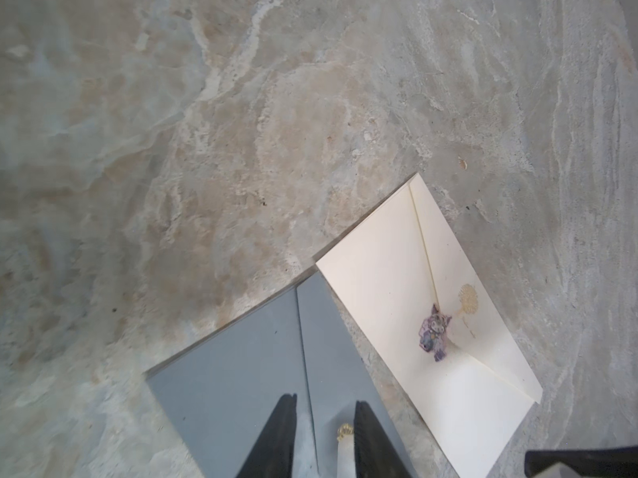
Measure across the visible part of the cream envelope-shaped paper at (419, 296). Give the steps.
Physical size ≈ 21.9 cm
Edge pixels: (366, 217), (512, 433)
Apparent size = √((512 − 366)² + (433 − 217)²) = 261 px
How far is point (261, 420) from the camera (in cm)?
16.2
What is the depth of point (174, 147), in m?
0.153
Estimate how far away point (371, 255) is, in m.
0.190
